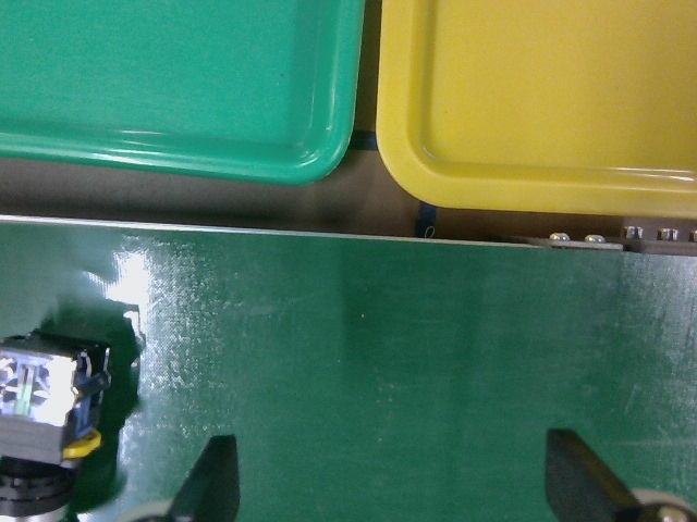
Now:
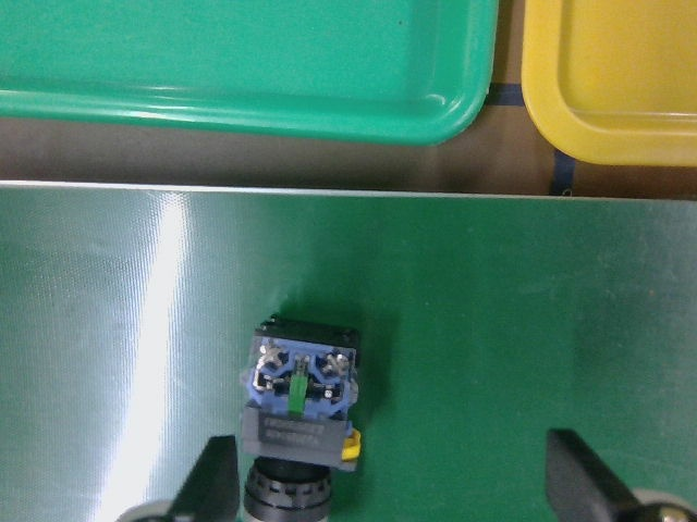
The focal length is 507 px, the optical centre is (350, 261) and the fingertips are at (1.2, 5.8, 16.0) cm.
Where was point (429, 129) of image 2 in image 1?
[299, 171]
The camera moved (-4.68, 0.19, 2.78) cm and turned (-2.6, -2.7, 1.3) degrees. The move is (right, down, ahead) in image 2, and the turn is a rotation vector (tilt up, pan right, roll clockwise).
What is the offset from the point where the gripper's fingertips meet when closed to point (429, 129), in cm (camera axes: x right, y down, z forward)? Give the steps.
Same point in image 1: (299, 171)
Lens distortion: small
Without the rotation = (299, 171) rotated by (2.6, 2.7, -1.3) degrees = (320, 148)
Parallax in x = 320 - 429 = -109 px
Pixels from centre = 320 - 350 = -30 px
Depth = (focal length · move right - pixels from centre · move ahead) / parallax = (507 · (-4.68) - (-30) · 2.78) / (-109) = (-2372.76 - (-83.4)) / (-109) = -2289.36 / (-109) = 21.0 cm
Right of the camera = (x - centre x) · depth / focal length = (429 - 350) · 21.0 / 507 = 3.3 cm
Down from the camera = (y - centre y) · depth / focal length = (129 - 261) · 21.0 / 507 = -5.5 cm
Offset = (right, down, depth) - fingertips = (3.3, -5.5, 21.0) - (1.2, 5.8, 16.0) = (2.1, -11.3, 5.0) cm
Would closing now pinch that exact spot? no
